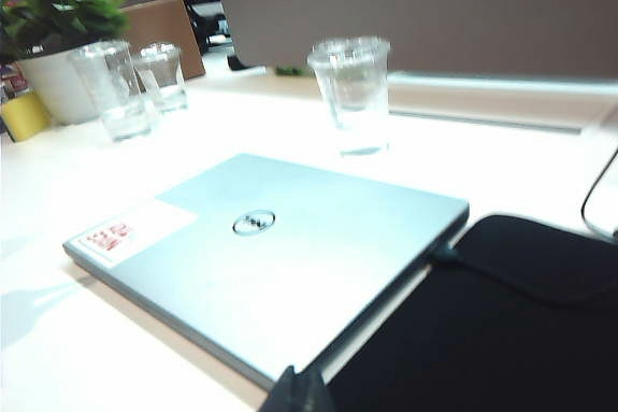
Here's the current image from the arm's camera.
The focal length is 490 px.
Depth-wise, along the approach, the laptop at pixel x=261, y=257 lies in front of the fingers by 24.8 cm.
In the left-right direction, the laptop at pixel x=261, y=257 is displaced from the claw by 6.8 cm left.
